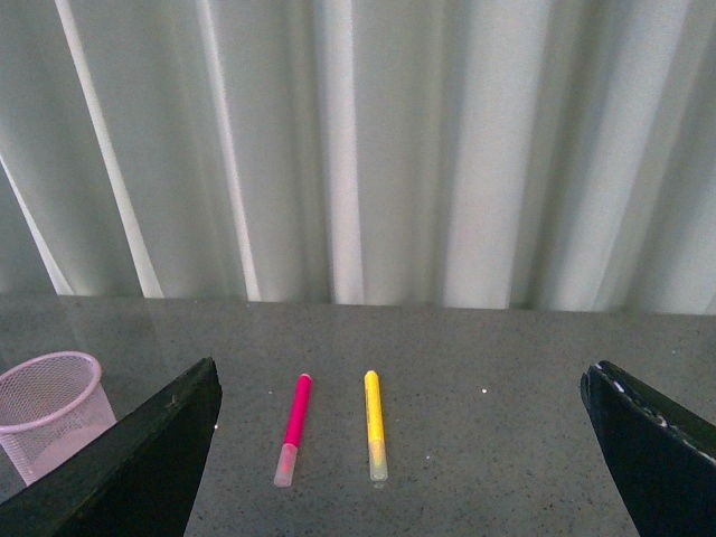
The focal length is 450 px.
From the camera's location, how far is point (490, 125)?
1.669 feet

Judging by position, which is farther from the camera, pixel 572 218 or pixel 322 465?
pixel 572 218

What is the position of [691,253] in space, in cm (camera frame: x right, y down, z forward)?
(44.2, -2.7, 58.5)

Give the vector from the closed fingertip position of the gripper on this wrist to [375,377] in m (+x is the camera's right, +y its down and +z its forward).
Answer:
(0.011, 0.094, 0.401)

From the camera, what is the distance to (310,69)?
0.532 meters

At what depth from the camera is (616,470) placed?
0.088 meters

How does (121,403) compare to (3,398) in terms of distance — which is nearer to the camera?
(3,398)

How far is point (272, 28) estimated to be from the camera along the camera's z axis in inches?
19.57

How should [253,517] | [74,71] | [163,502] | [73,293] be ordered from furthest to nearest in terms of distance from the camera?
[73,293]
[74,71]
[253,517]
[163,502]

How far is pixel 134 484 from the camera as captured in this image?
69 millimetres

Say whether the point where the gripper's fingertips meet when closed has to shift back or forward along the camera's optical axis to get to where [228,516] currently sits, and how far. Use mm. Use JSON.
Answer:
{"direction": "forward", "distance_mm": 272}

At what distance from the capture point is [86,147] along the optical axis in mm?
602

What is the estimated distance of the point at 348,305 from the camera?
65.2 centimetres

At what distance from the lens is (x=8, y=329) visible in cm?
61.3

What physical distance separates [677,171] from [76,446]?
0.726 m

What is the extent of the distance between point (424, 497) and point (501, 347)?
0.785 ft

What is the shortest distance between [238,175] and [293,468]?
34.8 cm

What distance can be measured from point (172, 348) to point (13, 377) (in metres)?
0.197

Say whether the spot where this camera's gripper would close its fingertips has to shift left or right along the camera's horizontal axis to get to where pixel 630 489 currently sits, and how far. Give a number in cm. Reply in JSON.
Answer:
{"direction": "right", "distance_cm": 4.4}

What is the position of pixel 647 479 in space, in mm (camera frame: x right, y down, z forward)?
(52, 37, 80)

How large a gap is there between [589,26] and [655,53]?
75mm

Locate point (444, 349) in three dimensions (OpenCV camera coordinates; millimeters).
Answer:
(108, 95, 559)

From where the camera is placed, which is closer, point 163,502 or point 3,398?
point 163,502

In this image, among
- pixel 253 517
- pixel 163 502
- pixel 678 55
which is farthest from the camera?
pixel 678 55

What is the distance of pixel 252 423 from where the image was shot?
45.9cm

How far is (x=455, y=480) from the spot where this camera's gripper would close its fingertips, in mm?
349

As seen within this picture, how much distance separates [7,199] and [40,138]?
0.136 metres
